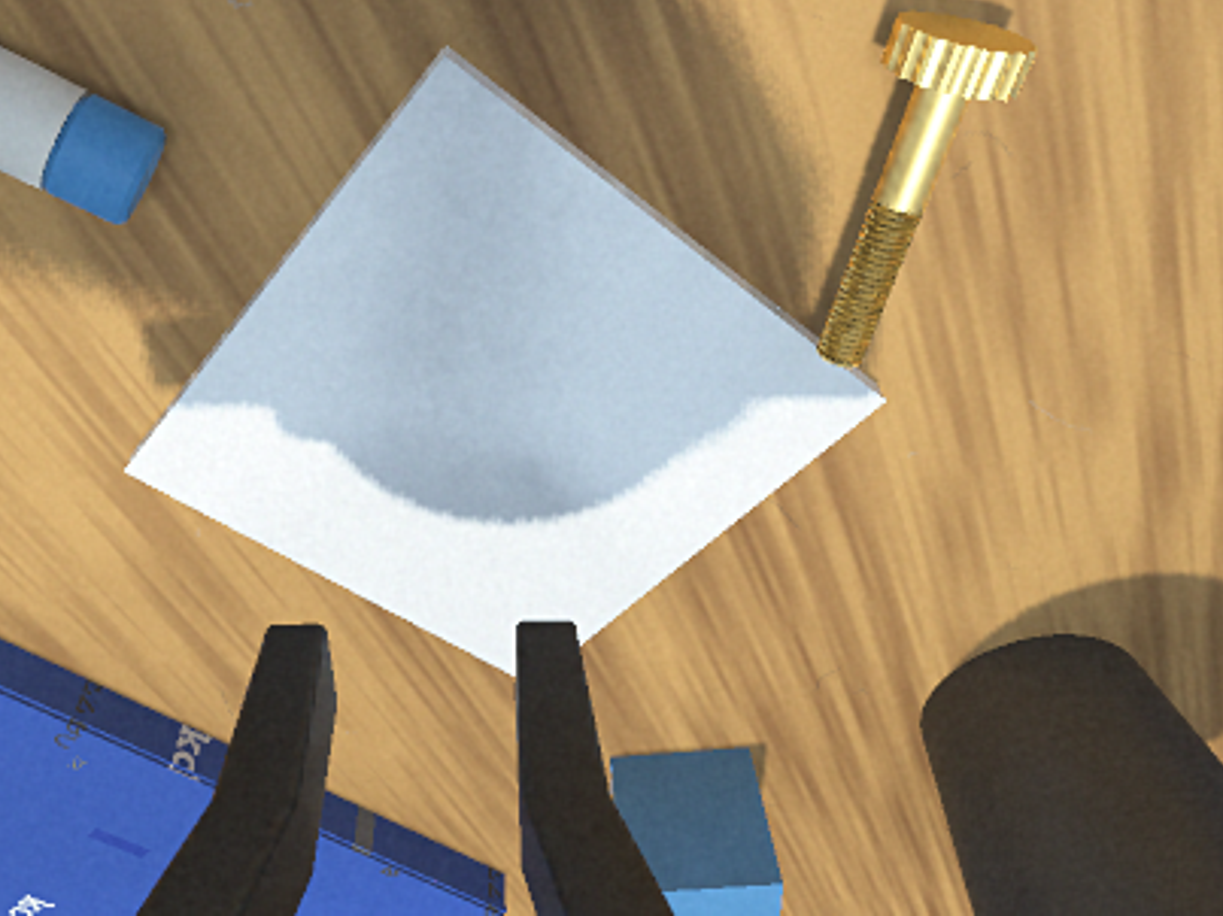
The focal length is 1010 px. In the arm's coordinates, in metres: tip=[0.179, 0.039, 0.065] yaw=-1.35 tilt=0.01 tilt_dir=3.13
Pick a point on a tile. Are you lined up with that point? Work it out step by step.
Tile: pixel (496, 383)
Spot straight below the gripper: (437, 440)
Error right in the image ≈ 0.011 m
Error up in the image ≈ 0.012 m
Image right, in the arm's axes = (cos(yaw), sin(yaw)) = (cos(-1.35), sin(-1.35)) = (0.219, -0.976)
Image up, in the arm's axes = (-sin(yaw), cos(yaw)) = (0.976, 0.219)
Move = error right × image right + error up × image up = 0.011 × (0.219, -0.976) + 0.012 × (0.976, 0.219) = (0.014, -0.008) m
Goal = tip + move = (0.179, 0.039) + (0.014, -0.008) = (0.193, 0.031) m
Distance to move = √(0.014² + (-0.008)²) = 0.016 m
Lined up (within 0.02 m)? 0.016 < 0.02, so yes
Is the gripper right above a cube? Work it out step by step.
Cube: pixel (702, 829)
Spot straight below the gripper: (437, 440)
Error right in the image ≈ 0.057 m
Error up in the image ≈ -0.103 m
Image right, in the arm's axes = (cos(yaw), sin(yaw)) = (cos(-1.35), sin(-1.35)) = (0.219, -0.976)
Image up, in the arm's axes = (-sin(yaw), cos(yaw)) = (0.976, 0.219)
Move = error right × image right + error up × image up = 0.057 × (0.219, -0.976) + (-0.103) × (0.976, 0.219) = (-0.088, -0.078) m
Goal = tip + move = (0.179, 0.039) + (-0.088, -0.078) = (0.091, -0.039) m
Distance to move = √((-0.088)² + (-0.078)²) = 0.118 m
Lined up (within 0.02 m)? 0.118 ≥ 0.02, so no
